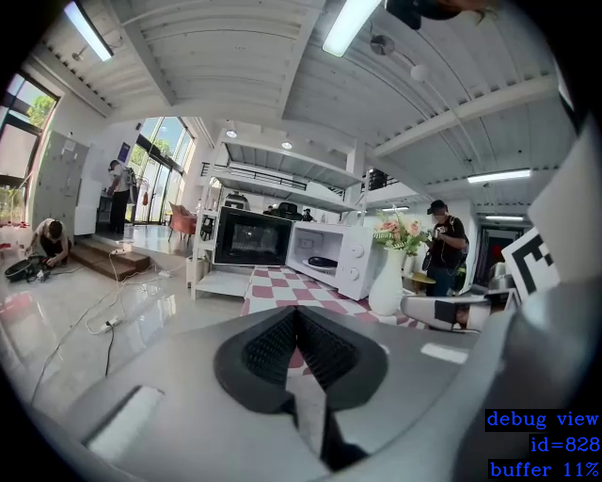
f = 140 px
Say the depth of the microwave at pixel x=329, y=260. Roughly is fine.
25 inches
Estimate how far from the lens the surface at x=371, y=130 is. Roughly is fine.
77 inches
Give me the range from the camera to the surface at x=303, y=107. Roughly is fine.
70 inches
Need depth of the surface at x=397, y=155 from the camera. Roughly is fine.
92 inches
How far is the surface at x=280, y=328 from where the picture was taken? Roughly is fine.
3 inches
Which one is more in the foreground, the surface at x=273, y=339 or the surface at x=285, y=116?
the surface at x=273, y=339
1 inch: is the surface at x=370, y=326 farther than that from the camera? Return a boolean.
true
